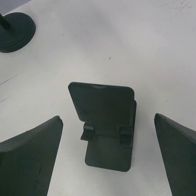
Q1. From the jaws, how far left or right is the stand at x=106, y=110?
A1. For the stand at x=106, y=110: 0.003 m left.

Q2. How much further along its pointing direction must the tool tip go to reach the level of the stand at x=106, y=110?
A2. That'd be 0.026 m.

